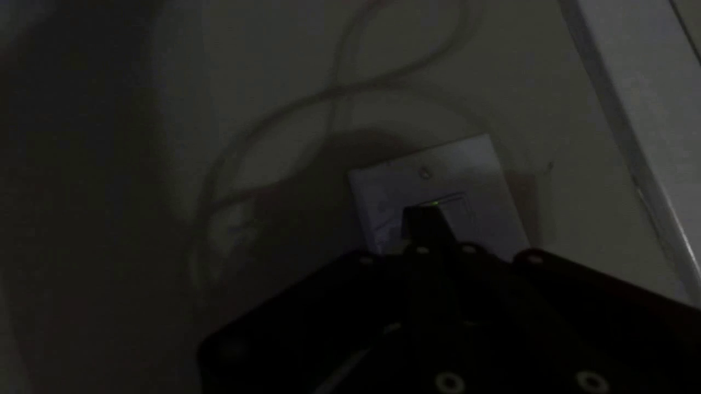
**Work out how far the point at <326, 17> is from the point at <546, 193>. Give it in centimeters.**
15.7

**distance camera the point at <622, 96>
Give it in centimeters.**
21.9

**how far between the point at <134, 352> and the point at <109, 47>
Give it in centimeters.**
15.8

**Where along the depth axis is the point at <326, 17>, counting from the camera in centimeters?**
23.2

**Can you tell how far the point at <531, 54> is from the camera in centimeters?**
23.0

